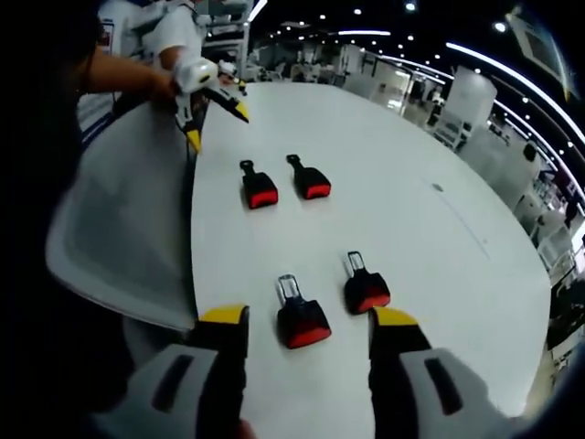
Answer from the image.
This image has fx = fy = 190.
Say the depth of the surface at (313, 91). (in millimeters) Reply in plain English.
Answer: From the lens, the surface at (313, 91) is about 1107 mm away.
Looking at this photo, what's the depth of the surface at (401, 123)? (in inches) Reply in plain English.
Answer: In camera coordinates, the surface at (401, 123) has a depth of 35.2 in.
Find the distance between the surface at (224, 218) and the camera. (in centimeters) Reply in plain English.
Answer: From the viewpoint of this photo, the surface at (224, 218) is 29.5 cm away.
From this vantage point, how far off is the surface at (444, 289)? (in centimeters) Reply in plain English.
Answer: The surface at (444, 289) is at a depth of 24.5 cm.
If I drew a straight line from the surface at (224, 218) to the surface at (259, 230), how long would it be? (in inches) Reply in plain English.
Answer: The distance separating the surface at (224, 218) and the surface at (259, 230) is roughly 2.5 in.
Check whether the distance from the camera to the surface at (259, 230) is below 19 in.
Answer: yes
